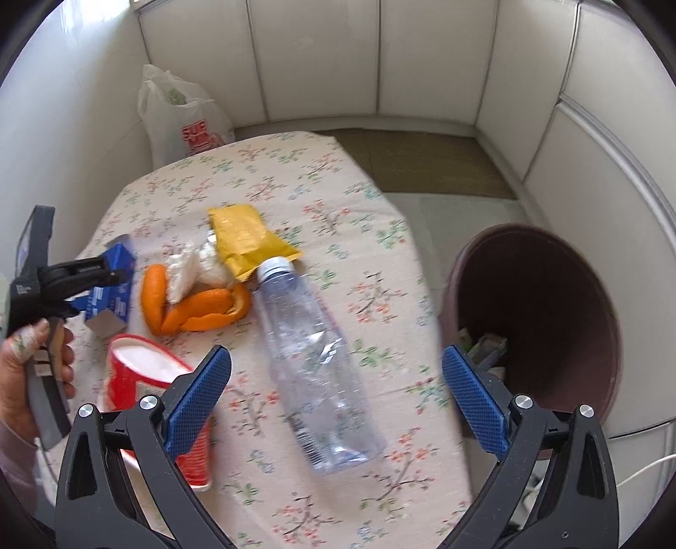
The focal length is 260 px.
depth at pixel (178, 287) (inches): 8.6
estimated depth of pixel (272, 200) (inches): 12.7
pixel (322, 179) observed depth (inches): 13.5
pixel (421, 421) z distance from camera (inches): 7.1
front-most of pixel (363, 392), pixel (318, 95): pixel (363, 392)
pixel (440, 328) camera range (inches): 8.9
